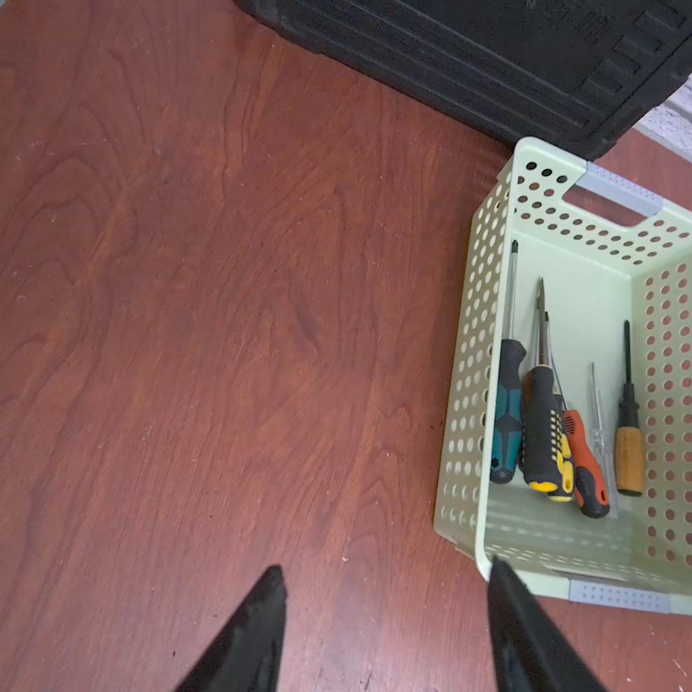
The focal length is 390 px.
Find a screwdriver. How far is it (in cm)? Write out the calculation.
Location: (627, 436)
Edge pixels: (630, 328), (630, 495)
Apparent size = 495 − 328 = 167 px
Physical size ≈ 15.4 cm
Distance from the camera = focal length × physical size / apparent size = 390 × 15.4 / 167 = 36.0 cm
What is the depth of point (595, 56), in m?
0.30
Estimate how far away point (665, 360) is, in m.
0.36
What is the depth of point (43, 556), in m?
0.23
